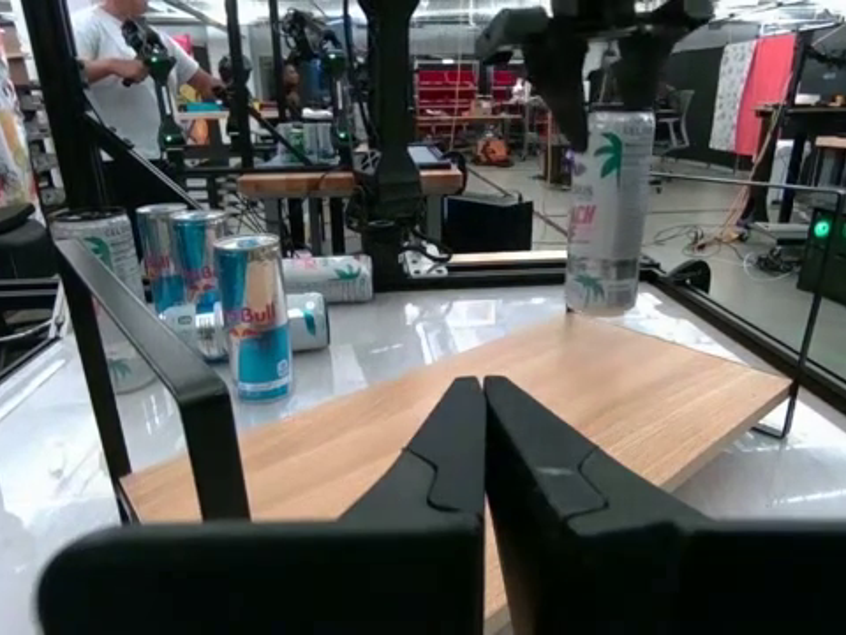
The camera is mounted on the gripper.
what's the forward distance to the upright can at 608,209 from the fingertips along the gripper's pointing direction
(A) 181 millimetres (B) 339 millimetres (C) 636 millimetres
B

Tell me which way, left or right, the TCP should go for the upright can at 608,209.
(A) left (B) right
B

